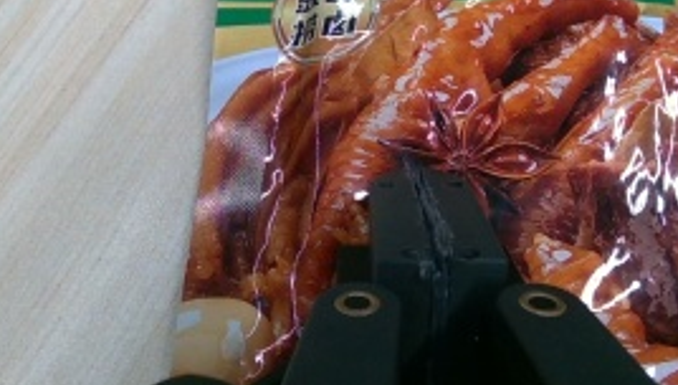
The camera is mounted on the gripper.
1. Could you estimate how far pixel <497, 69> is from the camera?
From where the picture was taken, pixel <497, 69> is about 11.5 centimetres away.
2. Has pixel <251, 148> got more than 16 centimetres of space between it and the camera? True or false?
False.
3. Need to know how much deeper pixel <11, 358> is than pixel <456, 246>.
With pixel <456, 246> set to zero depth, pixel <11, 358> sits at 4.0 centimetres.
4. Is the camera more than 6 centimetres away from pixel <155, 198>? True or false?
True.
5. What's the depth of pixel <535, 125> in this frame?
From the viewpoint of this photo, pixel <535, 125> is 11.2 centimetres away.
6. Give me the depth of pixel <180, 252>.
The distance between the lens and pixel <180, 252> is 12.0 centimetres.
